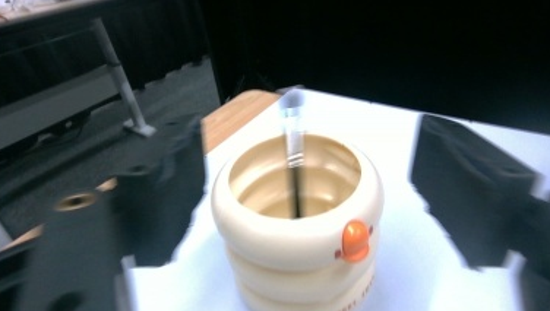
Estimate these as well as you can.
how far away is the spot at (174,9) from the spot at (375,85)
(A) 47.0 in
(B) 72.7 in
(B)
Is it the spot at (382,124) or the spot at (480,292) that's farther from the camera?
(A) the spot at (382,124)
(B) the spot at (480,292)
(A)
So which is further, the spot at (174,9) or the spot at (253,248)?
(A) the spot at (253,248)
(B) the spot at (174,9)
(B)
Determine the distance from the spot at (420,304) to the spot at (404,53).
(A) 28.9 in
(B) 15.1 in
(A)
Tell me: the spot at (375,85) or the spot at (420,304), which is nearer the camera?
(A) the spot at (375,85)
(B) the spot at (420,304)
(B)
At what distance from the camera does the spot at (404,53) appear?
(A) 31.7 in
(B) 54.0 in
(C) 18.6 in
(D) 10.9 in
(A)
